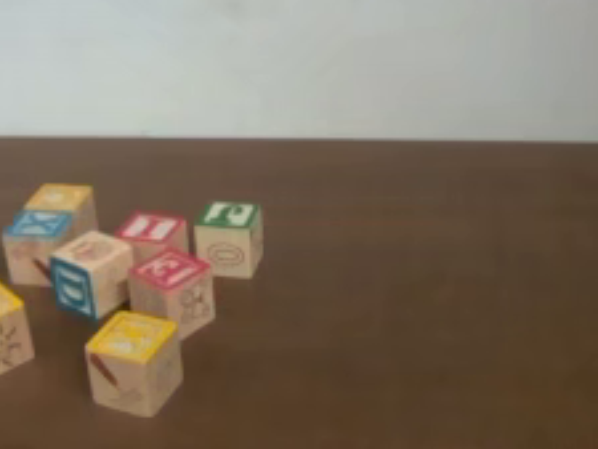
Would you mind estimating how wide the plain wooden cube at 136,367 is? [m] 0.040m
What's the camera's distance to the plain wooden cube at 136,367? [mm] 359mm
